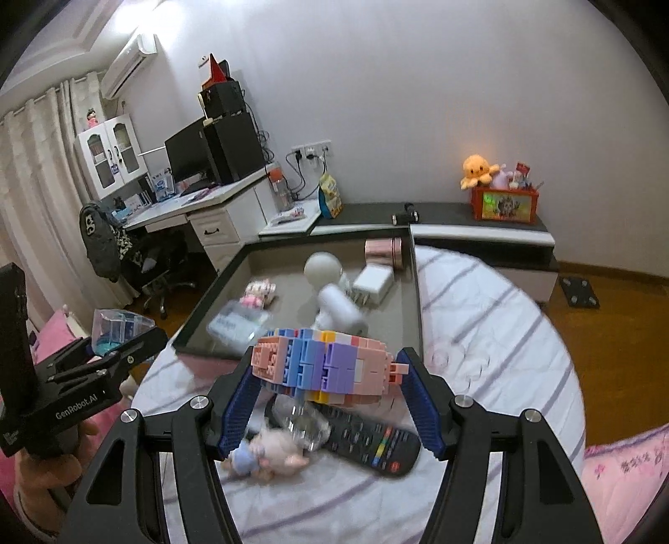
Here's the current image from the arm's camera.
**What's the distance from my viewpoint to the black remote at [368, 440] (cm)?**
Around 18.4 centimetres.

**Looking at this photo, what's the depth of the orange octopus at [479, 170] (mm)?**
I'd say 905 millimetres.

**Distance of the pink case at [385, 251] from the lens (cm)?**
Maybe 34.1 centimetres.

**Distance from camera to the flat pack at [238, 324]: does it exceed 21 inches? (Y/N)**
N

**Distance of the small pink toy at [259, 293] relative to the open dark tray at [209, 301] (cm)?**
That's roughly 7.4 centimetres.

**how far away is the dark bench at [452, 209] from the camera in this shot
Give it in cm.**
Estimated at 113.1 centimetres.

